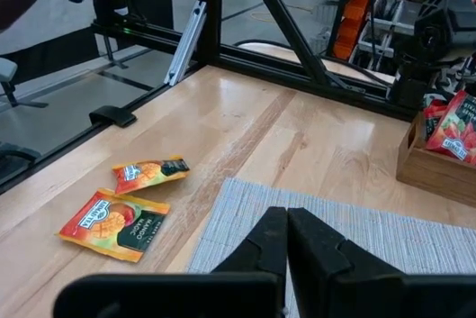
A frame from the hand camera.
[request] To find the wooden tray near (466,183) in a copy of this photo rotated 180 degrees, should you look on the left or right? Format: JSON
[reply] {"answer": "left"}
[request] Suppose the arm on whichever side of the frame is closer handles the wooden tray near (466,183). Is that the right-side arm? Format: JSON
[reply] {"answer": "yes"}
